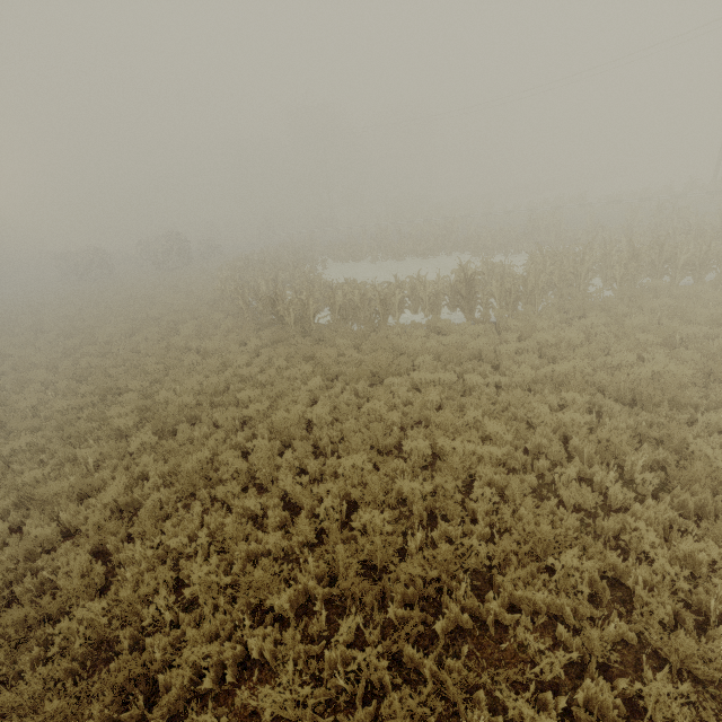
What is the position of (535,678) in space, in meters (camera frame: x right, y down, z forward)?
(1.73, 3.15, 3.58)

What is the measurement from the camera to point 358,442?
23.2 ft

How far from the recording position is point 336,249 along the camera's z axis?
28781mm

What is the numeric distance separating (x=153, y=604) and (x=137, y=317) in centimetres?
1965

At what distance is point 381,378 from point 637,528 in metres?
6.51

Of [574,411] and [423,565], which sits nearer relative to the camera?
[423,565]

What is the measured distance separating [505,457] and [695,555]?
8.62 ft

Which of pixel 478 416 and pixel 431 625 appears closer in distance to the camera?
pixel 431 625

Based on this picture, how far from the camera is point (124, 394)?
10617 mm

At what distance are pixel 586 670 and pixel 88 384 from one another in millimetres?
15083

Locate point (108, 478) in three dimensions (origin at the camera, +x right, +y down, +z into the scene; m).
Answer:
(-5.32, 2.49, 7.62)

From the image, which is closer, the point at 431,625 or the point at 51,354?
the point at 431,625

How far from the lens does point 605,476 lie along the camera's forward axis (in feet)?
18.9

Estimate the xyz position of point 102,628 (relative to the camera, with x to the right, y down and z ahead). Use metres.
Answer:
(-3.52, 3.64, 4.91)

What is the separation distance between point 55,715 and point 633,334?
515 inches

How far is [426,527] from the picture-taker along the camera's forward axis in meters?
5.76

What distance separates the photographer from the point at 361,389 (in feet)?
30.7

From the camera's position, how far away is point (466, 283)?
42.5 feet

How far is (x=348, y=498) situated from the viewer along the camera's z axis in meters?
6.50

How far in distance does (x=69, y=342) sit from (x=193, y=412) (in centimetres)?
1173

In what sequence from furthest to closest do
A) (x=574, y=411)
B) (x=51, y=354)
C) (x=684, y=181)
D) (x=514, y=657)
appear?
(x=684, y=181), (x=51, y=354), (x=574, y=411), (x=514, y=657)

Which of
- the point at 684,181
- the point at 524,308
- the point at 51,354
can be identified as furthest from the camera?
the point at 684,181

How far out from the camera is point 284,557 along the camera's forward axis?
222 inches
